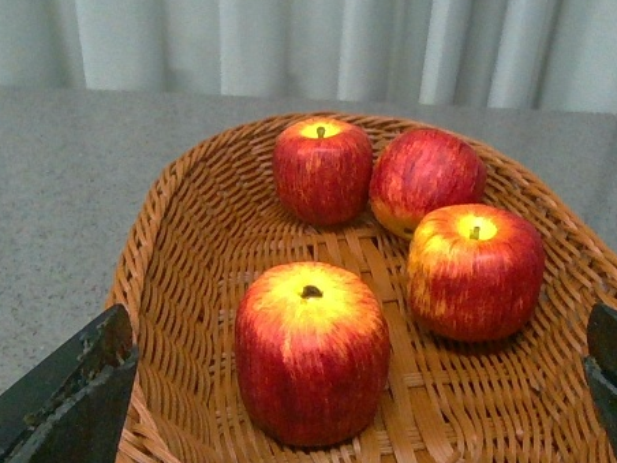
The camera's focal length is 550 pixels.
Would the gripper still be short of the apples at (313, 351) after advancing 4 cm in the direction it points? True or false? true
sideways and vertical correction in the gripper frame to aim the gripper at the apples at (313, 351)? left 0.4 cm / down 8.6 cm
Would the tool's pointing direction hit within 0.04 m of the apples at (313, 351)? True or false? false
